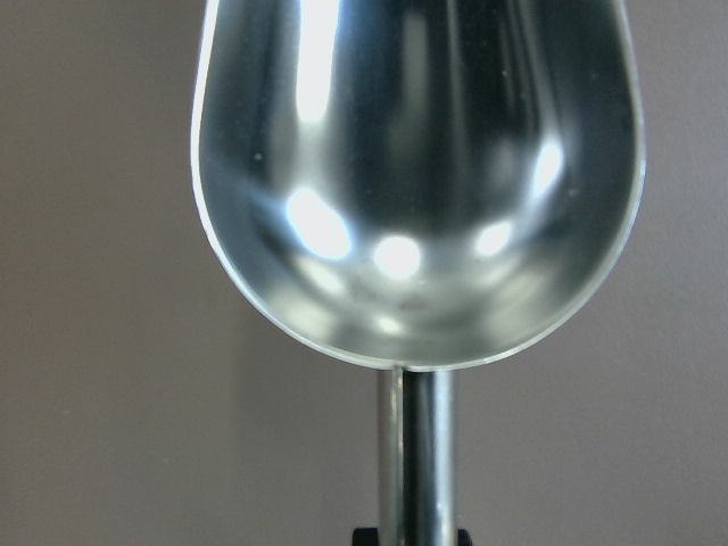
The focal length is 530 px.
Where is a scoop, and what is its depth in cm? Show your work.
Location: (418, 170)
Edge pixels: (229, 273), (606, 273)
Span in the image = 606 − 229 = 377 px
Actual span ≈ 9.3 cm
Depth = focal length × actual span / span in the image = 530 × 9.3 / 377 = 13.1 cm
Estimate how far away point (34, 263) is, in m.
0.25
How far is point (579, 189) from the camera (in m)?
0.14
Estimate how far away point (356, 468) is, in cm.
25.6
